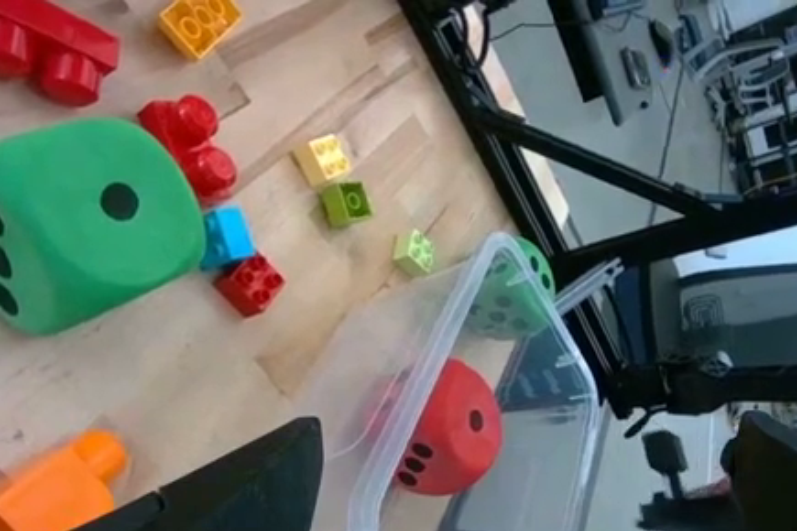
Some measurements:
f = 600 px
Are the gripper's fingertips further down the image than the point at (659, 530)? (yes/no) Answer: no
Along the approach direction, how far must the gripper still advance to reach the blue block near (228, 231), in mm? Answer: roughly 264 mm
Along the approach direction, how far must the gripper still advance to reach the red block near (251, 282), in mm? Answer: roughly 274 mm
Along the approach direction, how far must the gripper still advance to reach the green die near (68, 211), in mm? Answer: roughly 149 mm
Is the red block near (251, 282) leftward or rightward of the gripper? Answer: left
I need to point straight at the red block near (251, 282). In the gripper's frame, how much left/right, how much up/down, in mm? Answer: 152 mm to the left, then 43 mm down
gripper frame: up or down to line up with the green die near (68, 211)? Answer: up
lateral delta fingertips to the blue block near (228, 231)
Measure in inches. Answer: 6.3 in to the left
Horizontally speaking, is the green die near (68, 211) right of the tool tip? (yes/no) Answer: no
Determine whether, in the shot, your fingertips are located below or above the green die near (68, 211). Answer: below
